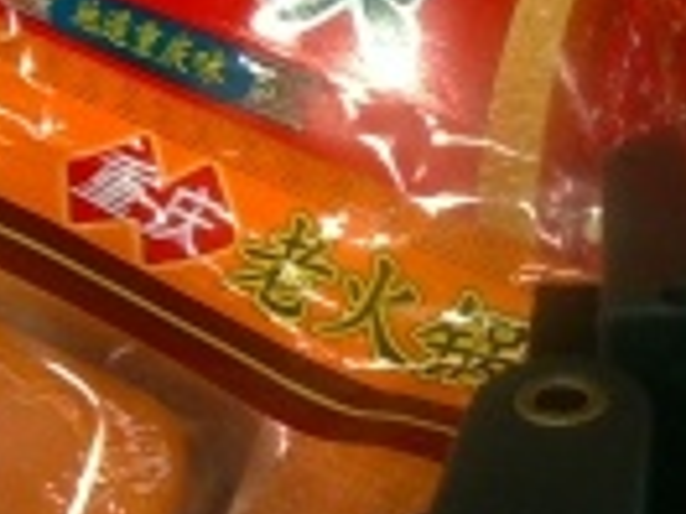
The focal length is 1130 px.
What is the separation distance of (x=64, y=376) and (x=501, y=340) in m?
0.044

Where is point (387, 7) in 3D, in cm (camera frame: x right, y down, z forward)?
(0.5, -2.5, 11.3)

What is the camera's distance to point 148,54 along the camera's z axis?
0.129 meters

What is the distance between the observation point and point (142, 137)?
0.130 metres

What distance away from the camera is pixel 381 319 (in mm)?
115

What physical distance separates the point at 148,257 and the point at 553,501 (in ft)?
0.237

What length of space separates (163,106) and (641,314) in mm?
68

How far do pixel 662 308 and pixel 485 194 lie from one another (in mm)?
38

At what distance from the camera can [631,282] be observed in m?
0.080

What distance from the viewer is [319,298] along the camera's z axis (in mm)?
118

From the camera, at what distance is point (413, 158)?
115 millimetres

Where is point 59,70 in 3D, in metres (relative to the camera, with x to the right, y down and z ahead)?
(-0.031, -0.021, 0.137)

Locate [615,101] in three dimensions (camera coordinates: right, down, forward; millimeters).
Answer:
(25, -14, 100)

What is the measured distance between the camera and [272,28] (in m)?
0.120

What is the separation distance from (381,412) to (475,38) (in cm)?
3.8

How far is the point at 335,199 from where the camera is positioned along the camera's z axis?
119 mm

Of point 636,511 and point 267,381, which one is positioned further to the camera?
point 267,381

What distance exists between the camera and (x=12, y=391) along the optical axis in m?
0.121
